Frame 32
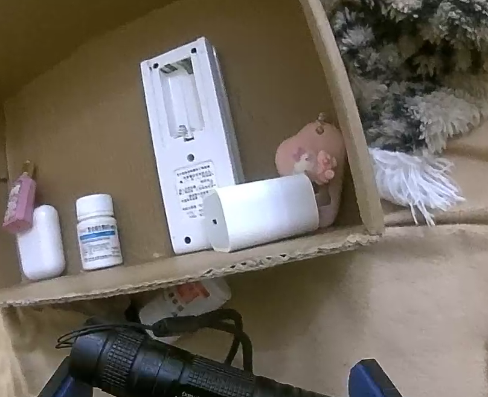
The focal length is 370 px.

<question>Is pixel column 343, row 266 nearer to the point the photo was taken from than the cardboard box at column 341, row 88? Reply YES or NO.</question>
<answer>NO.</answer>
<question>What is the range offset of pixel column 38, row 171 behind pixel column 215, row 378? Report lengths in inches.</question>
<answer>The gap is 7.0 inches.</answer>
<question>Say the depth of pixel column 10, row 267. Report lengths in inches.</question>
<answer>Roughly 10.4 inches.</answer>
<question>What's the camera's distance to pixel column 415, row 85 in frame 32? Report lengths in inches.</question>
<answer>7.2 inches.</answer>
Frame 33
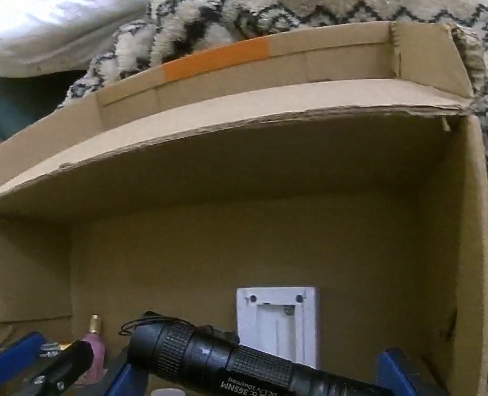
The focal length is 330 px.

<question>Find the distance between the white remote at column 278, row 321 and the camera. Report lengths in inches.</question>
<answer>Depth: 6.8 inches.</answer>
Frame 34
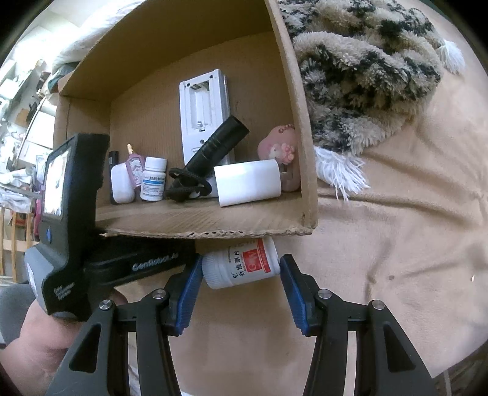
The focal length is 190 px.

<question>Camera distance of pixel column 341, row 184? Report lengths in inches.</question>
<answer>Roughly 5.1 inches from the viewpoint.</answer>
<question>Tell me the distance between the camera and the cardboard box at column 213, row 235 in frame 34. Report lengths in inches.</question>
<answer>Close to 3.1 inches.</answer>
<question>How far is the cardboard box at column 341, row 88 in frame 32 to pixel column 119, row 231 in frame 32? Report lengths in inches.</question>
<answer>7.2 inches or so.</answer>
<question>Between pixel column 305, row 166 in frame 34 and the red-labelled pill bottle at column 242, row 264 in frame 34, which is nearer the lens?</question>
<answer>The nearer one is pixel column 305, row 166 in frame 34.</answer>
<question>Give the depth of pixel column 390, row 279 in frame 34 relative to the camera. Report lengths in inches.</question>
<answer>Close to 4.3 inches.</answer>
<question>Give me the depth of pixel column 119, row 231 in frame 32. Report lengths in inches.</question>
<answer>9.3 inches, roughly.</answer>
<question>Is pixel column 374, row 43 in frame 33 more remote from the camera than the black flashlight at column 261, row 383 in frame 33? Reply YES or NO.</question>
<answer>YES.</answer>
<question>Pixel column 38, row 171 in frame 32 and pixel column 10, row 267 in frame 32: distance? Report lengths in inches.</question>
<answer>That's roughly 3.3 inches.</answer>
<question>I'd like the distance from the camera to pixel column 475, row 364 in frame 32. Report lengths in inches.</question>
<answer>Depth: 5.3 inches.</answer>
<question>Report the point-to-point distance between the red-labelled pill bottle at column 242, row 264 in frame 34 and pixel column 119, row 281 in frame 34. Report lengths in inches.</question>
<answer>~3.0 inches</answer>
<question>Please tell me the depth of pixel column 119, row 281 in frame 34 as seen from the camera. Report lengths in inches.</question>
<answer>It's about 3.6 inches away.</answer>
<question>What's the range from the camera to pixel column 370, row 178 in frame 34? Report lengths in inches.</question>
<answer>It's 4.9 inches away.</answer>
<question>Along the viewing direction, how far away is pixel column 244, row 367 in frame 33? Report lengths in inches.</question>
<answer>Maybe 3.5 inches.</answer>
